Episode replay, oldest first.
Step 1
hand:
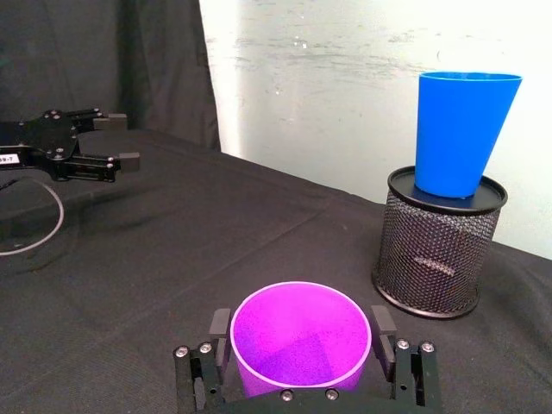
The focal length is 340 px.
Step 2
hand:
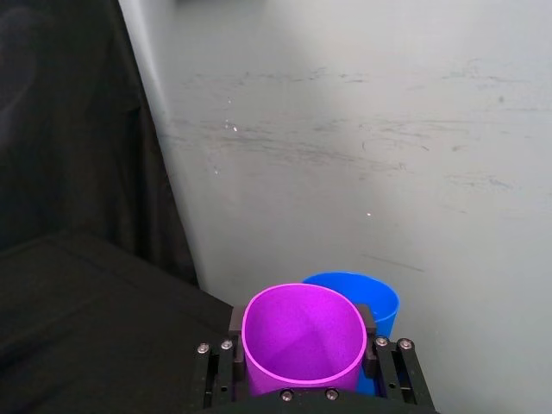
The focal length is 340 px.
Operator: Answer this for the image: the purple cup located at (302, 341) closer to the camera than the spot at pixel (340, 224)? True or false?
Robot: true
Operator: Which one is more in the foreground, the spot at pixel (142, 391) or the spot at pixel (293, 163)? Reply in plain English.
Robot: Out of the spot at pixel (142, 391) and the spot at pixel (293, 163), closest to the camera is the spot at pixel (142, 391).
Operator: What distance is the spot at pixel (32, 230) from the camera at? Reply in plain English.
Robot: Judging by eye, the spot at pixel (32, 230) is 74.7 cm from the camera.
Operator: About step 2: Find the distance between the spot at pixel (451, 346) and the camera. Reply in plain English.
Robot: In camera coordinates, the spot at pixel (451, 346) has a depth of 63.0 cm.
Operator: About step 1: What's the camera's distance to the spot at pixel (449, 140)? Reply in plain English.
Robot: The spot at pixel (449, 140) has a depth from the camera of 22.7 cm.
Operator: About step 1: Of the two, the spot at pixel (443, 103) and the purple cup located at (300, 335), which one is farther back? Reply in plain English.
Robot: Between the purple cup located at (300, 335) and the spot at pixel (443, 103), the one that lies farther from the camera is the spot at pixel (443, 103).
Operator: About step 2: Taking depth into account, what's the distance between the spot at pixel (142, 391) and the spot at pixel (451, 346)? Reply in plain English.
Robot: The direct distance between the spot at pixel (142, 391) and the spot at pixel (451, 346) works out to 54.6 cm.
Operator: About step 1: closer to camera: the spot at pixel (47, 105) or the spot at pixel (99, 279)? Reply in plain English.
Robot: In the depth comparison of the spot at pixel (47, 105) and the spot at pixel (99, 279), the closer one is the spot at pixel (99, 279).
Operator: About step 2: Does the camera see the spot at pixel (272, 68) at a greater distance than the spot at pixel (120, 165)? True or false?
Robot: false
